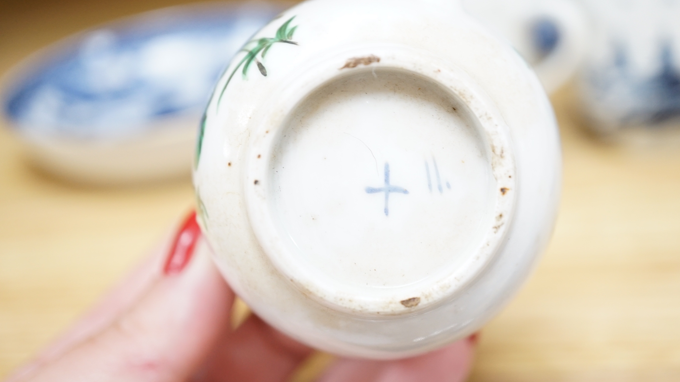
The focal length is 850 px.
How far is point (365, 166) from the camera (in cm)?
12.6
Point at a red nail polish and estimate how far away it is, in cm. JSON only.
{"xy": [182, 246], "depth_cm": 15.6}
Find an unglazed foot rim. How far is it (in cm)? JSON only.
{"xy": [381, 183], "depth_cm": 12.6}
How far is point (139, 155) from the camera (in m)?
0.214
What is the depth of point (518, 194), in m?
0.127
